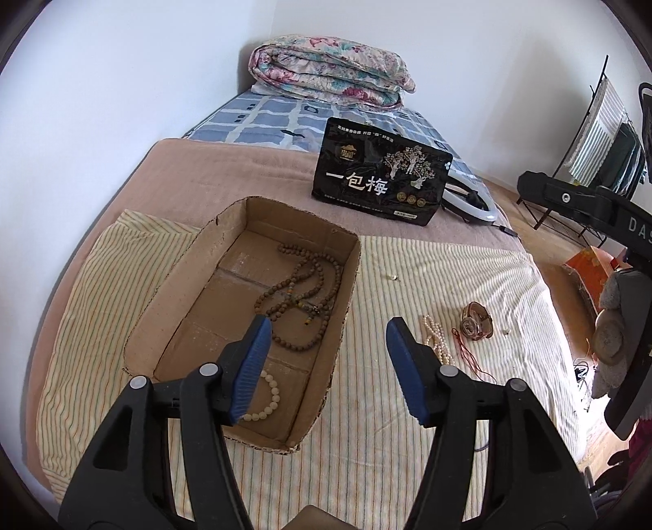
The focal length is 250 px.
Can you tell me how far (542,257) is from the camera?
1209 mm

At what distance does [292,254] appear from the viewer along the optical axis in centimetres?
34.1

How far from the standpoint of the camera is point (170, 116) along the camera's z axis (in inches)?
19.06

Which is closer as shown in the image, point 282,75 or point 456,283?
point 456,283

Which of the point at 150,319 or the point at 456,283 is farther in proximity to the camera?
the point at 456,283

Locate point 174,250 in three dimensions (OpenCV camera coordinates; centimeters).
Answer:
(-21.2, -0.9, 30.4)

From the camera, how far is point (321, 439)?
20.5cm

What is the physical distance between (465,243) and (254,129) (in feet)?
2.07

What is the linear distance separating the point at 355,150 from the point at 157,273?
14.17 inches

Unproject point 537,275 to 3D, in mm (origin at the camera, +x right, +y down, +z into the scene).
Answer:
(527, 47, 465)

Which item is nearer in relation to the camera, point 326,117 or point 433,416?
point 433,416

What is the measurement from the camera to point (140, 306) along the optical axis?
9.45 inches

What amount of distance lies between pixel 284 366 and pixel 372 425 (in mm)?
115

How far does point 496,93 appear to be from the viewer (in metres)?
1.21

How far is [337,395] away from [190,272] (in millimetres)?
209

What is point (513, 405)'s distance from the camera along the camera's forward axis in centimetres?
5.3

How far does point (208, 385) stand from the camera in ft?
0.22
